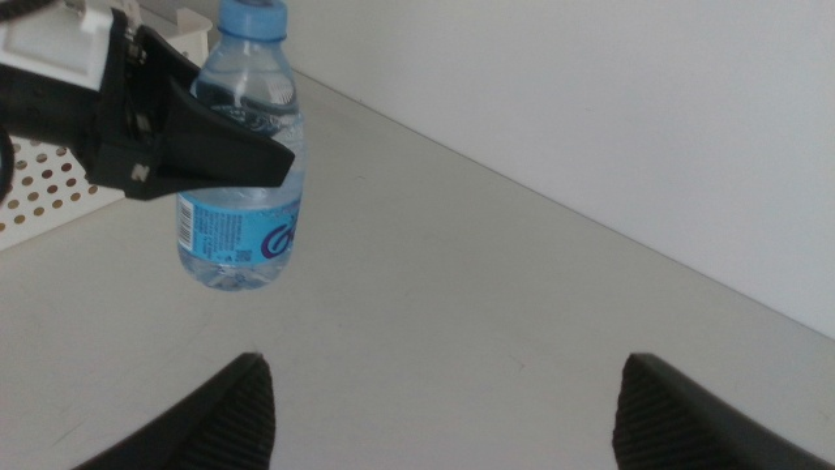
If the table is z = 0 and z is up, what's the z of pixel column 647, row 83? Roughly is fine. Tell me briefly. Its height is 6 inches.
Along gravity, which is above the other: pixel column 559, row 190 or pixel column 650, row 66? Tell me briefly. It's pixel column 650, row 66.
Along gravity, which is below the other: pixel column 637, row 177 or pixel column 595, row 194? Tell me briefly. Pixel column 595, row 194 is lower.
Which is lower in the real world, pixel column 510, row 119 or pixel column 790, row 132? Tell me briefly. It's pixel column 510, row 119.
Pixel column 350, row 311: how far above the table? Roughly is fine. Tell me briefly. It's 0 inches up.
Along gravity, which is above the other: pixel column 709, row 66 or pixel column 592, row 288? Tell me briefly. Pixel column 709, row 66 is higher.
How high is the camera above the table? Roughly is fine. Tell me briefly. The camera is at 14 inches.
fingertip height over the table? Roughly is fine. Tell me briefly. The tips are 10 inches up.
